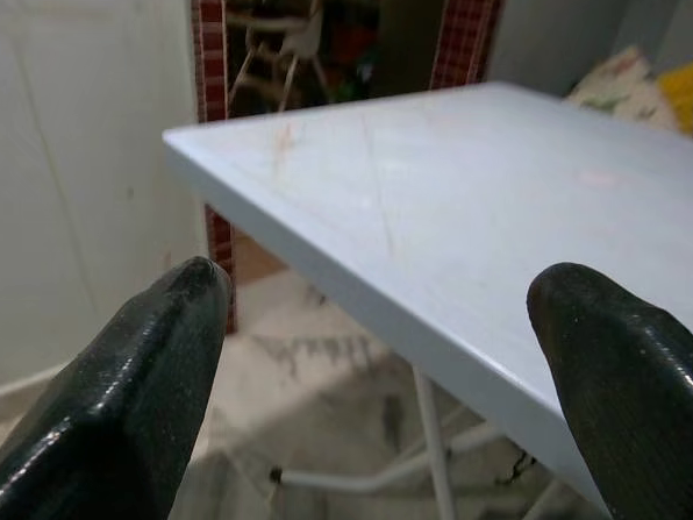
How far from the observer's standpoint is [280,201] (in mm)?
442

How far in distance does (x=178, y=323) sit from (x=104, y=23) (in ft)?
3.18

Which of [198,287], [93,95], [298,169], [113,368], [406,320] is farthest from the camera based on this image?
[93,95]

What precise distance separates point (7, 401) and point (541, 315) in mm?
1217

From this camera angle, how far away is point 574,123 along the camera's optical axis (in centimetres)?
87.0

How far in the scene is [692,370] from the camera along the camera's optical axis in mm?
64

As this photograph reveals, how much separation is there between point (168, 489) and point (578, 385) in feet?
0.23

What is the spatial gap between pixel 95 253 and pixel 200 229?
23.6cm

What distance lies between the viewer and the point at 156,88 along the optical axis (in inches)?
36.62

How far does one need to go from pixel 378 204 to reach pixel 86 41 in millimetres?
705

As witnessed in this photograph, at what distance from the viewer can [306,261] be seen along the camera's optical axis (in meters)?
0.40

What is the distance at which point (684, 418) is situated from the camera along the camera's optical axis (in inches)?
2.44

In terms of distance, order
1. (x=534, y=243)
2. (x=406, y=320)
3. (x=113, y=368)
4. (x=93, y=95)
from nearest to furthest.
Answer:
(x=113, y=368), (x=406, y=320), (x=534, y=243), (x=93, y=95)

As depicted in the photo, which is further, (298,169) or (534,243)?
(298,169)

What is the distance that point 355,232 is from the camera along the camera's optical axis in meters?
0.41

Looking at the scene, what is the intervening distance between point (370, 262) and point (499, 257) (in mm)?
112

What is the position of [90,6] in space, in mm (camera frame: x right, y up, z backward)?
(-452, 447, -811)

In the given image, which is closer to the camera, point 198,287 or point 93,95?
point 198,287

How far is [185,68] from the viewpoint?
0.95m

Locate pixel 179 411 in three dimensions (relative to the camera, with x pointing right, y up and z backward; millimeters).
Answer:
(-26, -23, -73)

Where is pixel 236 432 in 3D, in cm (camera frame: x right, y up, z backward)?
(-24.6, -38.3, -105.6)

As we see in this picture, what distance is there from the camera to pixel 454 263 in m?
0.38

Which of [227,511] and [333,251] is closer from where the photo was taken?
[333,251]
